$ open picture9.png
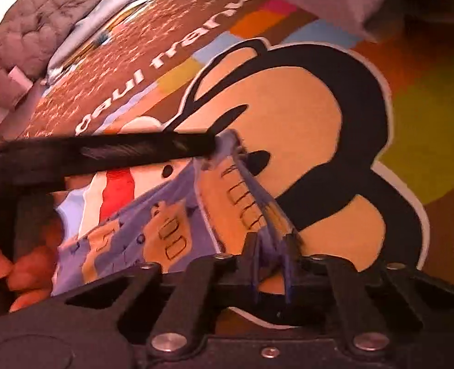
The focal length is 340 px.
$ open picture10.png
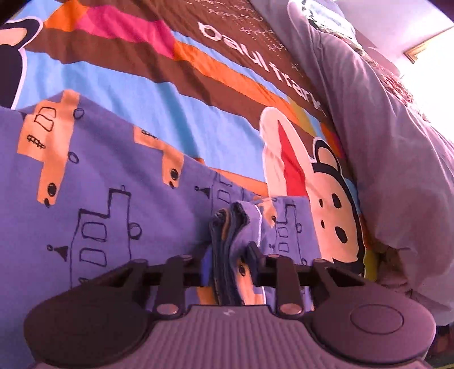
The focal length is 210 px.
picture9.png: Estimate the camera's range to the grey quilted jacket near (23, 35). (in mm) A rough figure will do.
1296

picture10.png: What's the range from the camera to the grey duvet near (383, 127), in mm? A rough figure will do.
374

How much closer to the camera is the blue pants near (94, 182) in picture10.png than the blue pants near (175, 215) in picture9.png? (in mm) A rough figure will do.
97

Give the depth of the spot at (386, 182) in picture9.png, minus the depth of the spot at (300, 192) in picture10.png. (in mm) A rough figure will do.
-126

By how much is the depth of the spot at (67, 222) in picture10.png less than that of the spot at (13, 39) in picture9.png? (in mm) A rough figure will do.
1170

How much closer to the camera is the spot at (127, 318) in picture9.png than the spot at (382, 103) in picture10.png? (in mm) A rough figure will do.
311

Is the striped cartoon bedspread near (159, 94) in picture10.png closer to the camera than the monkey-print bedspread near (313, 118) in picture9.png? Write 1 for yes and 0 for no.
1

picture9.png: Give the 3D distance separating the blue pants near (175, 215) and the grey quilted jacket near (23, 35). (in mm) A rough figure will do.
1590

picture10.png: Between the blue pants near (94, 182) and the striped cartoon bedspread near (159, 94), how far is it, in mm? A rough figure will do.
119

